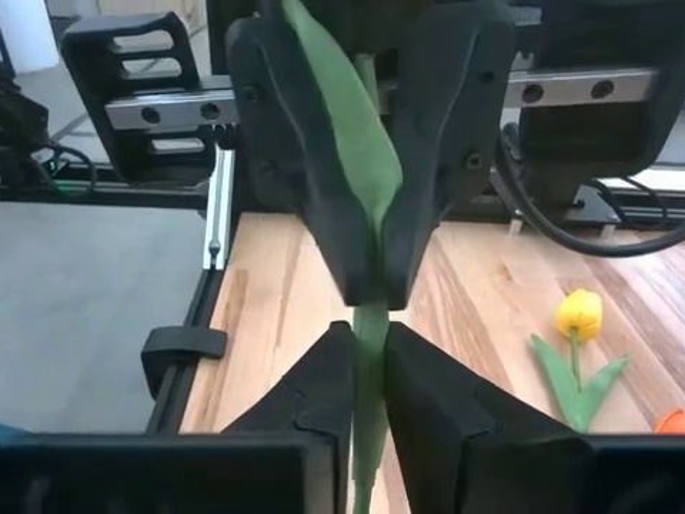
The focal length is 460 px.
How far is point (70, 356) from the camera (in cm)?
140.1
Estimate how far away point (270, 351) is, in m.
0.355
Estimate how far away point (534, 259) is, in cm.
47.5
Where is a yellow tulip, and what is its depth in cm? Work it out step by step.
Position in the image: (580, 314)
Opposite edges: (559, 308), (601, 322)
Apparent span = √((601 − 559)² + (322 − 308)²) = 44 px
Real span ≈ 3.4 cm
Distance = focal length × real span ÷ apparent span = 460 × 3.4 ÷ 44 = 35.5 cm
